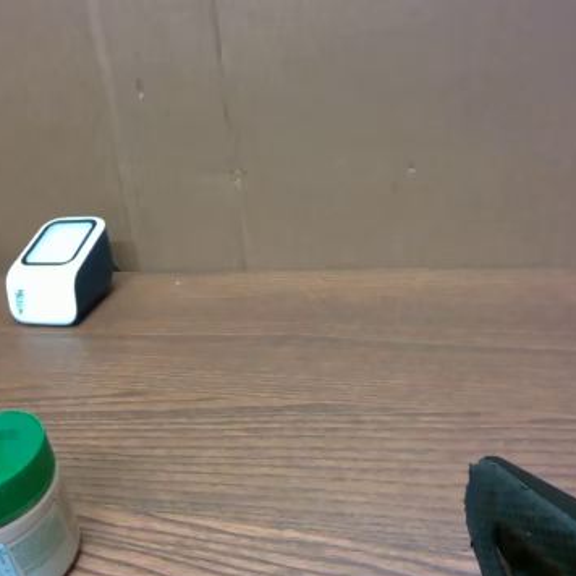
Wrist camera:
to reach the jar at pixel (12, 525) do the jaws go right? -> No.
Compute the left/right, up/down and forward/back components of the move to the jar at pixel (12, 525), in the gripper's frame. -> Left by 10.2 cm, down by 14.3 cm, forward by 11.4 cm.
